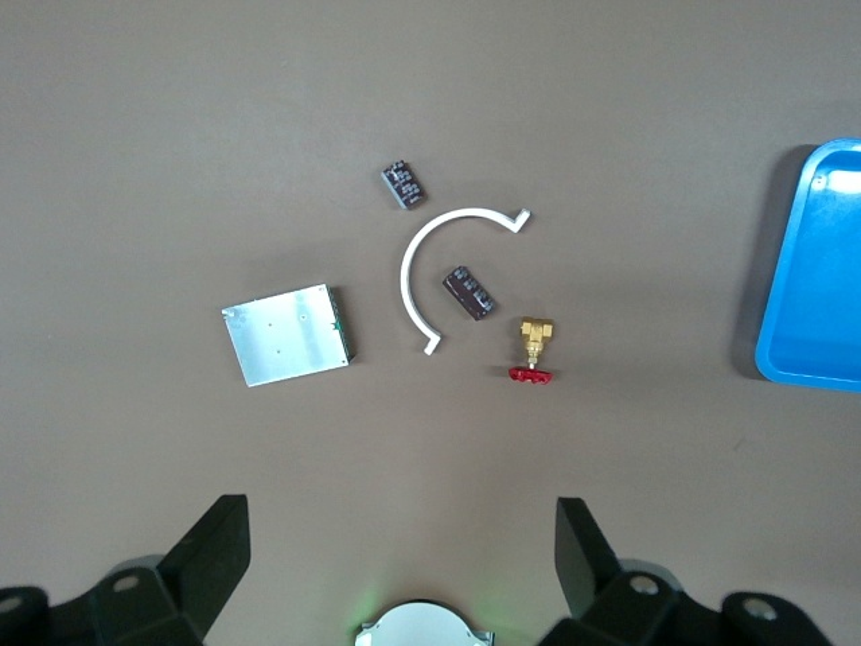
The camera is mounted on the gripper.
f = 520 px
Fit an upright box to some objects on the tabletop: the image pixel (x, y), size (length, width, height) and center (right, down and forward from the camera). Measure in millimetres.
white curved handle: [514, 225]; [196, 93, 23]; [19, -70, 602] mm

